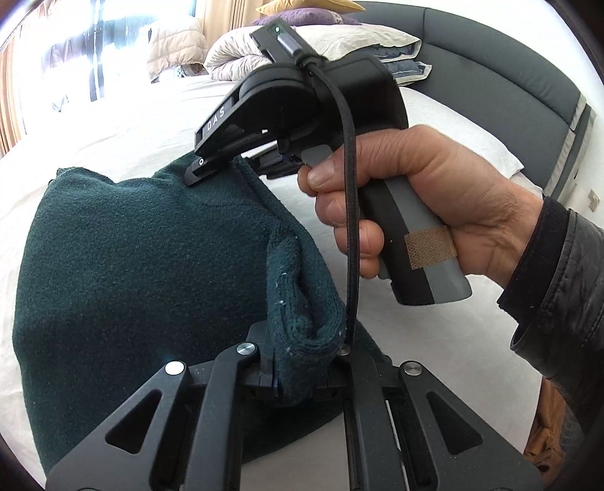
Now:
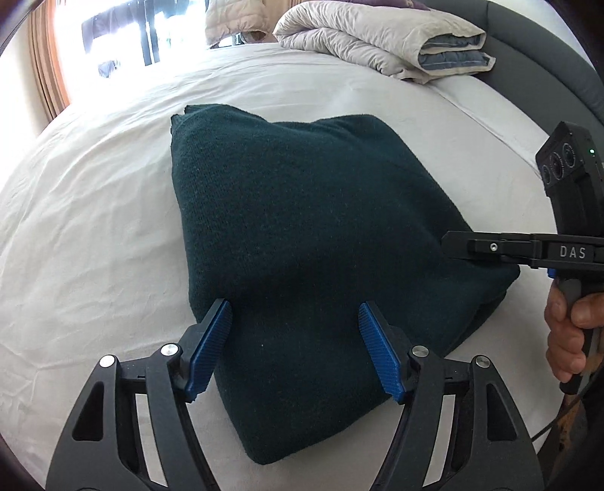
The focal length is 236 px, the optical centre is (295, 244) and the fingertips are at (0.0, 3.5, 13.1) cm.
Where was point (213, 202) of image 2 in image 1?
[25, 266]
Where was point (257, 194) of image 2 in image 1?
[49, 259]
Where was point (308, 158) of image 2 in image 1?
[103, 217]
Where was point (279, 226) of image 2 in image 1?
[51, 288]
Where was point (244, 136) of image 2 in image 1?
[67, 201]
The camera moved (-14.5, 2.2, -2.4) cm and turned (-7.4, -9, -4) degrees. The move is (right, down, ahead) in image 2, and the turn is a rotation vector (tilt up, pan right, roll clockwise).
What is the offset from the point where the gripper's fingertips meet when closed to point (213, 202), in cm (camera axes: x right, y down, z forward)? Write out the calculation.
In image 1: (25, 266)
Lens distortion: too large to triangulate
Depth by eye ≈ 15.1 cm
Right of the camera ≈ -5.5 cm
Down from the camera ≈ -2.8 cm
From the fingertips = (right, down, depth) - fingertips = (-5.5, -2.8, 15.1) - (0.0, 3.5, 13.1) = (-5.5, -6.3, 2.0) cm
Between the fingers? no
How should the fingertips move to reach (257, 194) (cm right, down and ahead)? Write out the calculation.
In image 1: (49, 259)
Lens distortion: too large to triangulate
Depth by eye ≈ 15.7 cm
Right of the camera = (x - centre x) · depth / focal length = (257 - 295) · 15.7 / 236 = -2.5 cm
Down from the camera = (y - centre y) · depth / focal length = (194 - 244) · 15.7 / 236 = -3.3 cm
From the fingertips = (right, down, depth) - fingertips = (-2.5, -3.3, 15.7) - (0.0, 3.5, 13.1) = (-2.5, -6.8, 2.6) cm
Between the fingers? no
